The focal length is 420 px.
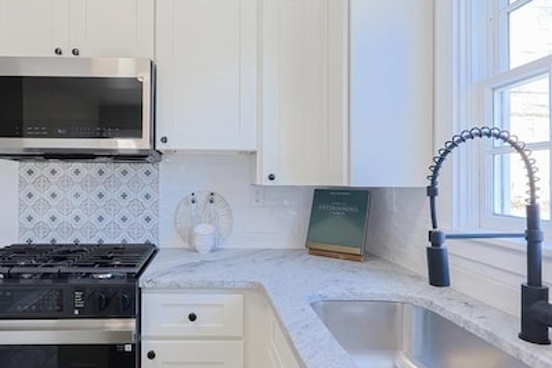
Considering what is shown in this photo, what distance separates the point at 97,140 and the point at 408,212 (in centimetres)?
134

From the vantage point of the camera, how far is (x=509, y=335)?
112 cm

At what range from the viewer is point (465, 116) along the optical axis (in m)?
1.57

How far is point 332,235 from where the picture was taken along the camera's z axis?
208 centimetres

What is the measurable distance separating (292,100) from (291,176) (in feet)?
1.15

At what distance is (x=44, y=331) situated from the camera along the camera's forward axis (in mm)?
1407

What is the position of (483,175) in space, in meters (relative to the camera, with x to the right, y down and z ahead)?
(0.69, -0.03, 1.55)

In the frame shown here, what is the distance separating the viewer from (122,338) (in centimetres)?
145

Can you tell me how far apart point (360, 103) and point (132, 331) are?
3.90 ft

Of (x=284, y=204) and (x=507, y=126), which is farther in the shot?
(x=284, y=204)

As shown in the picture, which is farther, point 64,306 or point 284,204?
point 284,204

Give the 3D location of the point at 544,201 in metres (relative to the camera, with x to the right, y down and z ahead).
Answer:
(0.73, 0.05, 1.30)

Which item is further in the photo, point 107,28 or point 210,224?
point 210,224

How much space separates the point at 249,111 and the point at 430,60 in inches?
29.7

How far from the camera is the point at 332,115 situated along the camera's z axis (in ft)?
5.92

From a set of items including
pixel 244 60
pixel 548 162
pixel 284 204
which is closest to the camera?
pixel 548 162

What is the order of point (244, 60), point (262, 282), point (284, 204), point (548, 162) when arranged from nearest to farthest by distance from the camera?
point (548, 162) → point (262, 282) → point (244, 60) → point (284, 204)

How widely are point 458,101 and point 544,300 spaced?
75cm

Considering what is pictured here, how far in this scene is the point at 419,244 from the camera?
1793 millimetres

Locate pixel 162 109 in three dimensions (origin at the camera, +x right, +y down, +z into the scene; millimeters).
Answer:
(-522, -339, 1867)

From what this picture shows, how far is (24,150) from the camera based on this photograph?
1.62 metres

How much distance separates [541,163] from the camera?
4.34ft

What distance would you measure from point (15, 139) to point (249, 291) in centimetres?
114
